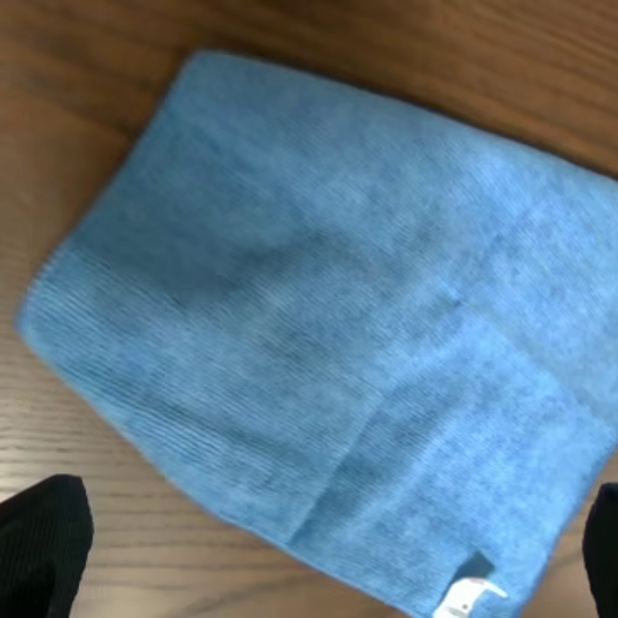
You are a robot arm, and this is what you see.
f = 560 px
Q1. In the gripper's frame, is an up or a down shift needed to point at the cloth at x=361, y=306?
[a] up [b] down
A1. [b] down

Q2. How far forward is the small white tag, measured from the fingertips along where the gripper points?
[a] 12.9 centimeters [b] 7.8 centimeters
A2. [a] 12.9 centimeters

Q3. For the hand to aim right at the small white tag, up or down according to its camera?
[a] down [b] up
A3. [a] down

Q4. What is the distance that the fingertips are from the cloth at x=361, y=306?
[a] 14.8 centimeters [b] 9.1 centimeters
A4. [a] 14.8 centimeters

